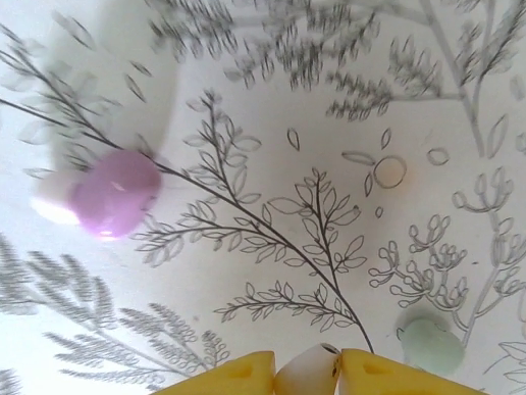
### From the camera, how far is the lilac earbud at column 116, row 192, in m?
Somewhere near 0.083 meters.

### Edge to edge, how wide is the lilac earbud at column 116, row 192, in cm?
Somewhere near 2.0 centimeters.

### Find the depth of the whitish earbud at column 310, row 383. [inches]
About 3.3 inches.

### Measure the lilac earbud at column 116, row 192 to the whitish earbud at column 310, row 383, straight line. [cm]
Close to 5.7 centimeters.

